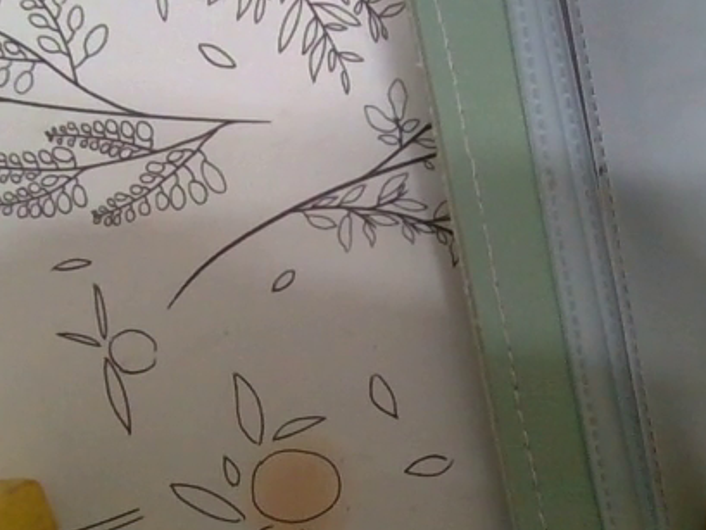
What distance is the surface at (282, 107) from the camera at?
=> 9.8 centimetres.
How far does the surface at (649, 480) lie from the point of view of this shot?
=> 9.4 centimetres.
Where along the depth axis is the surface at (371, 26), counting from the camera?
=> 9.8 centimetres.
